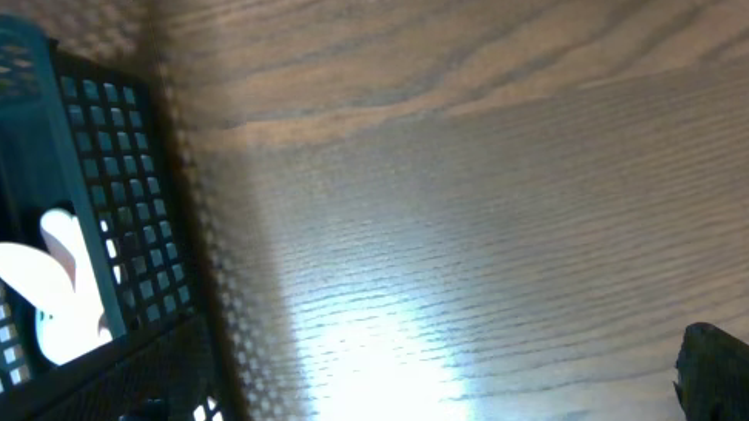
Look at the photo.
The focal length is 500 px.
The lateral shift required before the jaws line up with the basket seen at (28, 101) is 24 cm to the left.
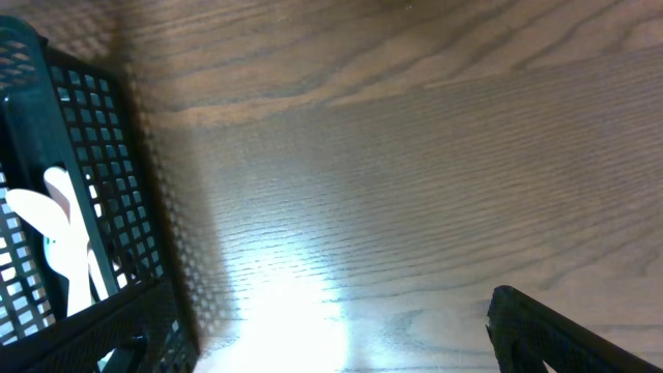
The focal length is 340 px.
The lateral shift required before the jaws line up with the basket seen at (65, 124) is 15 cm to the left.
